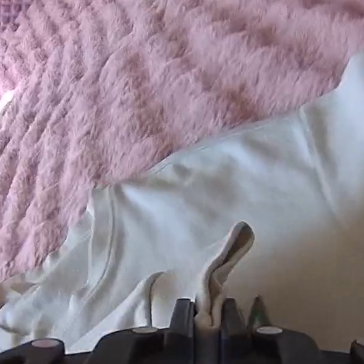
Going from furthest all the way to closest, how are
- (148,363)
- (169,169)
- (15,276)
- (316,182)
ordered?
1. (15,276)
2. (169,169)
3. (316,182)
4. (148,363)

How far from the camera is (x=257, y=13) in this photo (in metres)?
0.467

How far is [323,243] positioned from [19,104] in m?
0.972

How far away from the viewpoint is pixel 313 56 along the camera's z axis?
0.337 meters

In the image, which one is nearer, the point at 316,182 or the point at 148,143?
the point at 316,182

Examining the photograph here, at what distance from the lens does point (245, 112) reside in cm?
35.5

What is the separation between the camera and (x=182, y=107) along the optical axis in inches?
16.58

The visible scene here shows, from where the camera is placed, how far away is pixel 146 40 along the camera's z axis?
2.177 ft

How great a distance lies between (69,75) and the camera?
904 millimetres

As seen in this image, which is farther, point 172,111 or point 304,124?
point 172,111

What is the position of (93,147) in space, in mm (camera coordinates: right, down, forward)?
(-95, -38, 489)

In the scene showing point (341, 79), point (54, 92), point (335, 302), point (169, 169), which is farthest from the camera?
point (54, 92)

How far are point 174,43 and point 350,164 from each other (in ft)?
1.250

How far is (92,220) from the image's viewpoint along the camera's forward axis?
1.205ft

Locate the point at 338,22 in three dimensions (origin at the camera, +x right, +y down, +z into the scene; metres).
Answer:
(0.122, -0.127, 0.333)

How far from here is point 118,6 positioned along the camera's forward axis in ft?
3.580

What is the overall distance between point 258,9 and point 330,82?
0.217 meters

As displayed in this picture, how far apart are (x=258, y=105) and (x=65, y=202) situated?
0.216 m

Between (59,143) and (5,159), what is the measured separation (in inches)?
8.13

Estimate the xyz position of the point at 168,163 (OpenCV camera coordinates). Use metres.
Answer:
(-0.011, -0.015, 0.366)

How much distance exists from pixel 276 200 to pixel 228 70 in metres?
0.189

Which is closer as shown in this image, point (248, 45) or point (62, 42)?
point (248, 45)

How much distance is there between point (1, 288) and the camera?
0.409 metres
